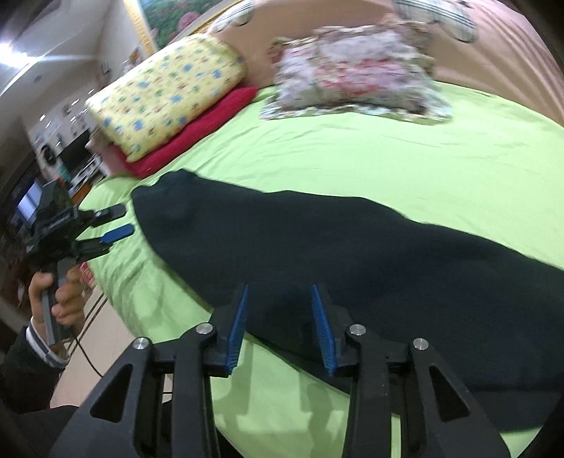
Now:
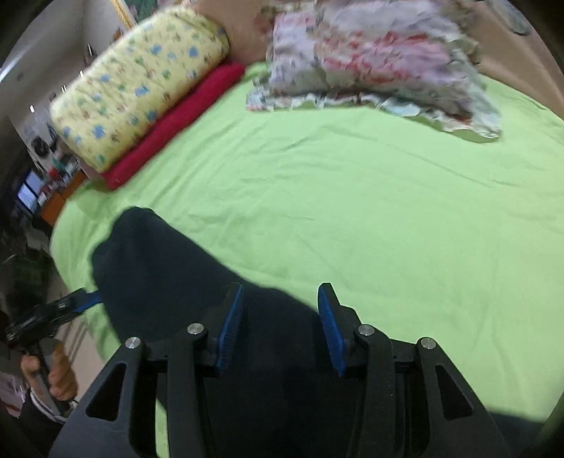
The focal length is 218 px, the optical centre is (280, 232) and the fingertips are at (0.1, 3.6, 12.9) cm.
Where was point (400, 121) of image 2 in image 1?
[374, 117]
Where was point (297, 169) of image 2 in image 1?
[304, 147]
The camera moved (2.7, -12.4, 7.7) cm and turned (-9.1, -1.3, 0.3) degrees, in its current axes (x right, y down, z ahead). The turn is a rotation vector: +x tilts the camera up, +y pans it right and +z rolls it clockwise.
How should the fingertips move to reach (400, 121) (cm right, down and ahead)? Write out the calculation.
In image 1: (374, 117)
Lens distortion: too large to triangulate
Depth by eye ≈ 22.1 cm
Right of the camera ≈ 15.5 cm
Down from the camera ≈ -14.4 cm
From the fingertips = (right, down, depth) − fingertips = (15.5, -14.4, 22.1) − (0.1, 3.6, 12.9) = (15.4, -18.0, 9.2) cm
Would the fingertips close on that exact spot? no
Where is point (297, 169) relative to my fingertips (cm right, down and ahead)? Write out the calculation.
In image 1: (304, 147)
Lens distortion: too large to triangulate
Depth by eye ≈ 23.6 cm
Right of the camera ≈ 1.9 cm
Down from the camera ≈ -7.1 cm
From the fingertips = (right, down, depth) − fingertips = (1.9, -7.1, 23.6) − (0.1, 3.6, 12.9) = (1.8, -10.7, 10.7) cm
Would the fingertips close on that exact spot? no
